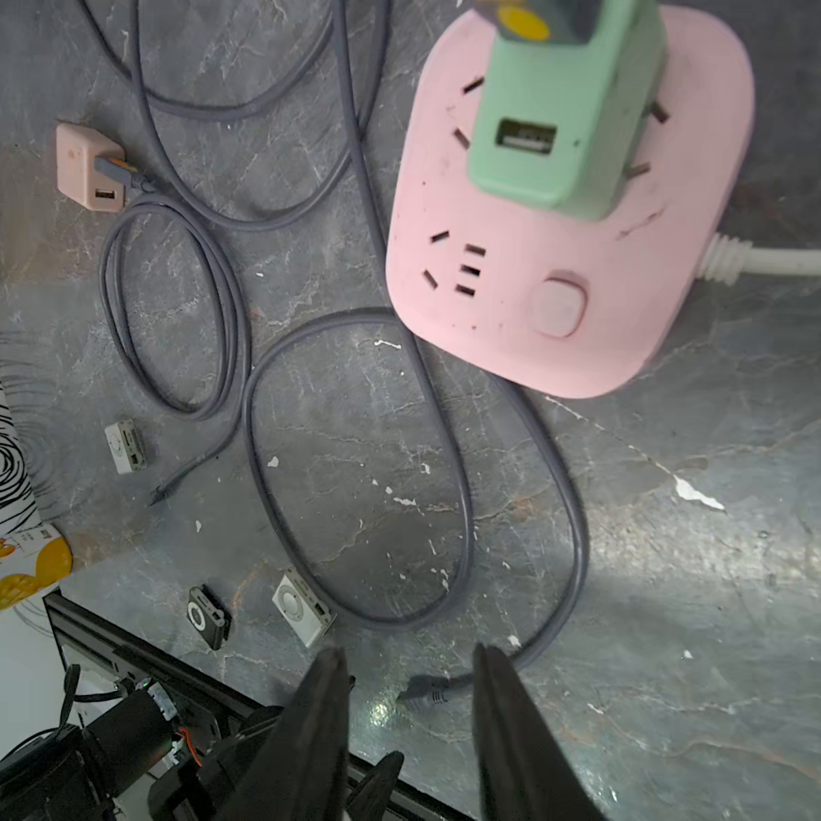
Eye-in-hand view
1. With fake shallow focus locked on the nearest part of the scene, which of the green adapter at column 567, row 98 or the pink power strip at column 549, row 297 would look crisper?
The green adapter.
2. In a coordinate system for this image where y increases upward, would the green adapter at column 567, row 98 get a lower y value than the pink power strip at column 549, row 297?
No.
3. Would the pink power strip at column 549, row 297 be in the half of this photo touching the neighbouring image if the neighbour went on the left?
No.
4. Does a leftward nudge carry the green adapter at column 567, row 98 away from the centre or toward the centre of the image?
Toward the centre.
